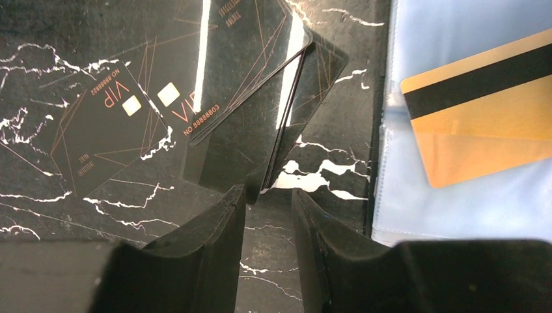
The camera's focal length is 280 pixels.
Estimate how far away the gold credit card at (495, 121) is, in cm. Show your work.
Physical size ~ 5.4 cm
Endpoints: (475, 55), (509, 167)
Size in the image = sqrt((509 - 475)**2 + (167 - 55)**2) = 117 px
Distance = focal length * physical size / size in the image = 280 * 5.4 / 117 = 12.9 cm
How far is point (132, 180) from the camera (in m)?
0.18
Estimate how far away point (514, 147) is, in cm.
12.7
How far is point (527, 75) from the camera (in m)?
0.12
